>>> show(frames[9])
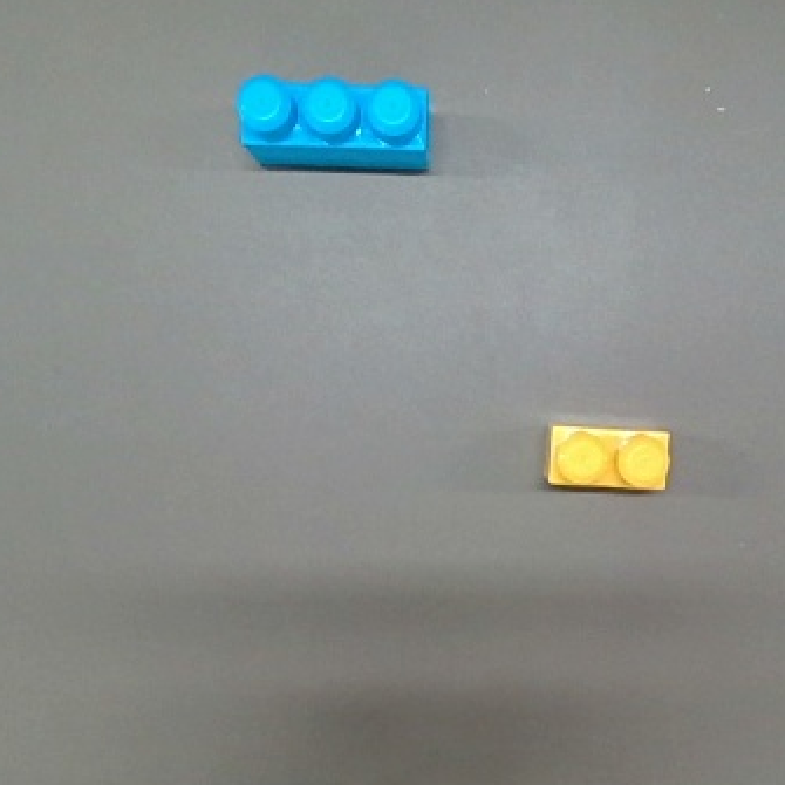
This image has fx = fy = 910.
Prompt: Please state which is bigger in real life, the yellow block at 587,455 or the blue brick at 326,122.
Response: blue brick

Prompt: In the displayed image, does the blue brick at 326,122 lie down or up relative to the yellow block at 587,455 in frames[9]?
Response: up

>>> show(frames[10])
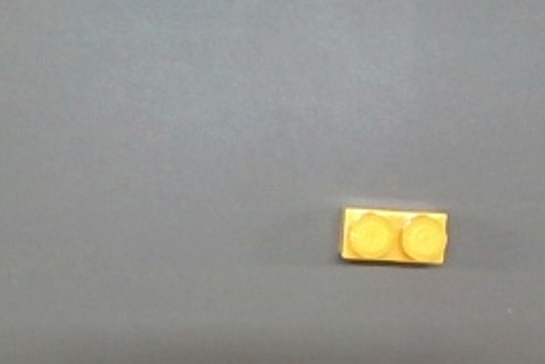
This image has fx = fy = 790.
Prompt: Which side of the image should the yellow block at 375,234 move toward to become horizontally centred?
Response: left

